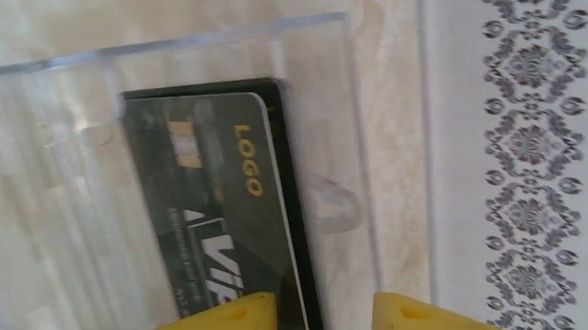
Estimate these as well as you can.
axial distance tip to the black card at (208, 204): 21 millimetres
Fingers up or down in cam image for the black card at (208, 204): Up
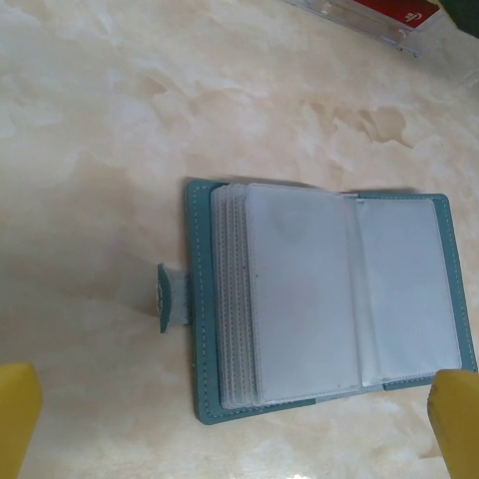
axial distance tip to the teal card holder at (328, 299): 87 millimetres
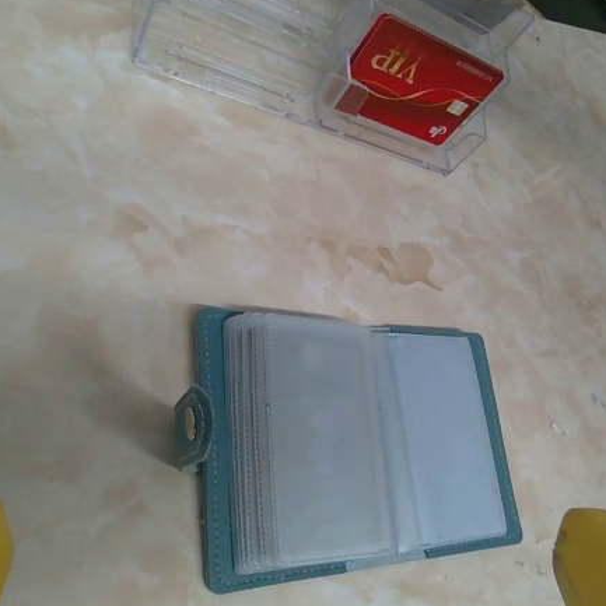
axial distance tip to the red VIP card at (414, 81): 250 millimetres
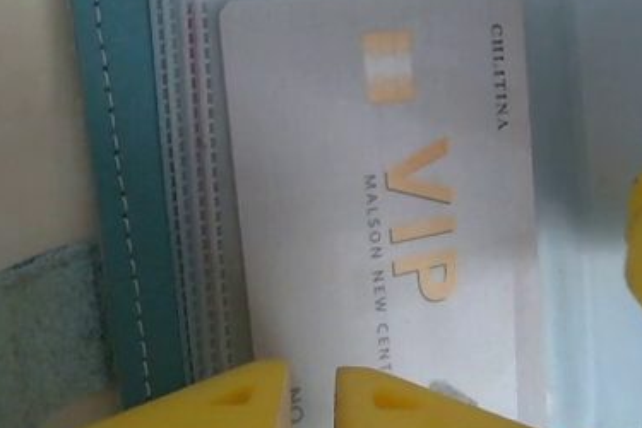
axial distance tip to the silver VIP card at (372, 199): 23 millimetres
